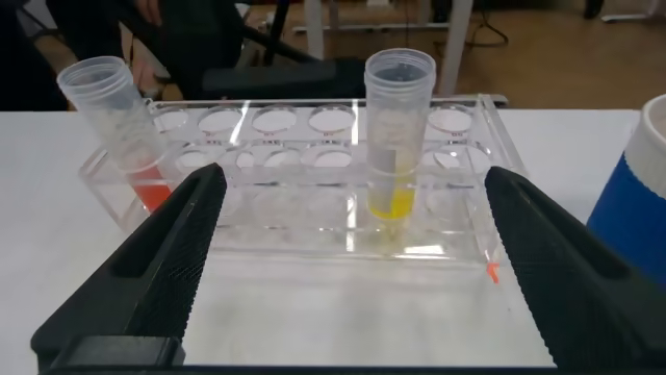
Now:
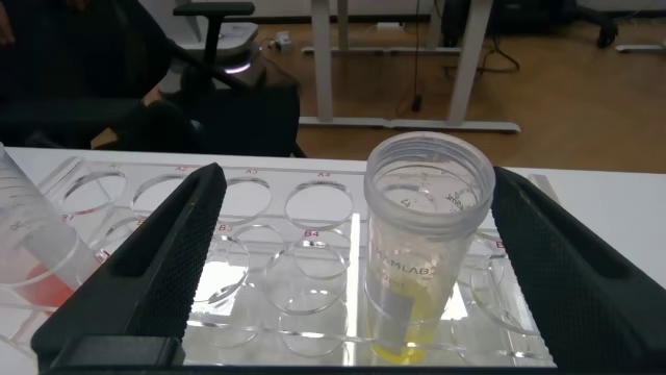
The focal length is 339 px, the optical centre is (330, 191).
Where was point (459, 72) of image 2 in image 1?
[447, 46]
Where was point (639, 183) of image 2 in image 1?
[575, 118]
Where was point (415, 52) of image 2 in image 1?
[406, 28]
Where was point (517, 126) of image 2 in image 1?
[505, 98]
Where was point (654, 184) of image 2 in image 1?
[586, 119]
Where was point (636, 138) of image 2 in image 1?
[617, 105]
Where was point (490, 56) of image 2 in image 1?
[479, 31]
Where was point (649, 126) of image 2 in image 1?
[630, 93]
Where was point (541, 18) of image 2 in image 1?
out of view
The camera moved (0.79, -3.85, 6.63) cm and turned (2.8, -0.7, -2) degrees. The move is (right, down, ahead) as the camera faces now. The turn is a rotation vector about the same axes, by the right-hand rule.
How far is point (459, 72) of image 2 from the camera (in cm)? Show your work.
Same point in image 1: (447, 46)
Lens distortion: small
Without the rotation = (447, 46) rotated by (-2.8, 0.7, 2) degrees = (454, 69)
Disparity in x = 454 - 459 = -5 px, too small to triangulate
Estimated depth: about 136.1 cm
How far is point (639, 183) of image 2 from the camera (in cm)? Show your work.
Same point in image 1: (575, 118)
Lens distortion: small
Without the rotation = (575, 118) rotated by (-2.8, 0.7, 2) degrees = (581, 143)
Disparity in x = 581 - 639 = -58 px
Pixels from centre = 581 - 330 = 251 px
Depth = (focal length * move right - pixels from centre * move ahead) / disparity = (339 * 0.79 - 251 * 6.63) / (-58) = (267.81 - 1664.13) / (-58) = -1396.32 / (-58) = 24.1 cm
